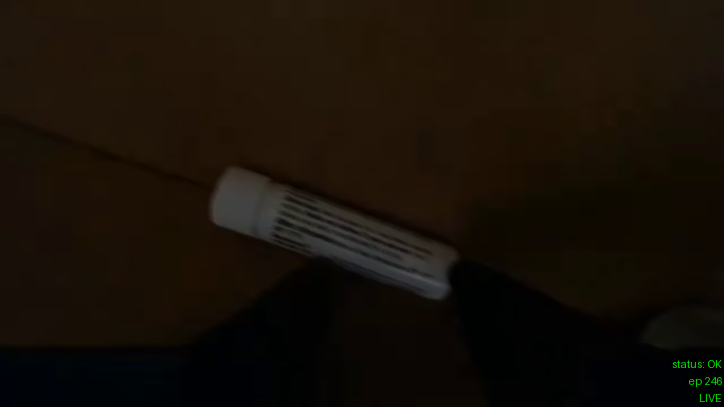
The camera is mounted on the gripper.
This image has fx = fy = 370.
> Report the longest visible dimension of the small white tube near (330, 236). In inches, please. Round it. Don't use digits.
Three inches
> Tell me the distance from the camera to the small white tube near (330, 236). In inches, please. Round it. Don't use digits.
Four inches
